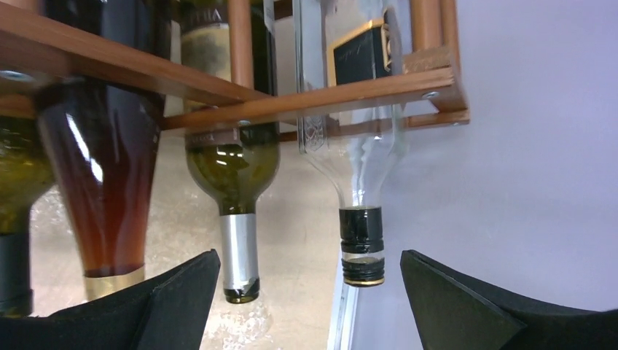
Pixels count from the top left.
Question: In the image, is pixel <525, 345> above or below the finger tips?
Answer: below

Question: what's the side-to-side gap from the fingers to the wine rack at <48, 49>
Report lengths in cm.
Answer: left: 8.2 centimetres

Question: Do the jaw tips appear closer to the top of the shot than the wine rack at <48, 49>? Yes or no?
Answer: no

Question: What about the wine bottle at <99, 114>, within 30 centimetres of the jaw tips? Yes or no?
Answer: yes

